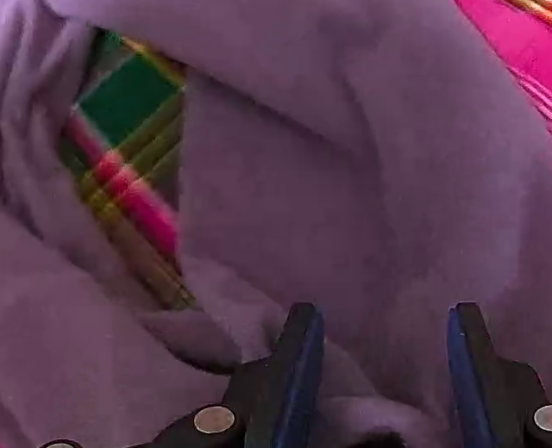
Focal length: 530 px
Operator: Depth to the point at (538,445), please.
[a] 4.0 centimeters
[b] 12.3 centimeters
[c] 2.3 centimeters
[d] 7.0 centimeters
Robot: [d] 7.0 centimeters
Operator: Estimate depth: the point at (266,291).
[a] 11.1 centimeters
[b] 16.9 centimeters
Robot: [b] 16.9 centimeters
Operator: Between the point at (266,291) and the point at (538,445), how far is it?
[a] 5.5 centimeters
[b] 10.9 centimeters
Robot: [b] 10.9 centimeters
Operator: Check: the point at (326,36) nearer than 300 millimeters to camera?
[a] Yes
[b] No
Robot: [a] Yes
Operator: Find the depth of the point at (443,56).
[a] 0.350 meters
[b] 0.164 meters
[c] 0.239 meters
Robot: [b] 0.164 meters
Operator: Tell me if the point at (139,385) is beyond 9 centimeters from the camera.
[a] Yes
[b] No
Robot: [a] Yes
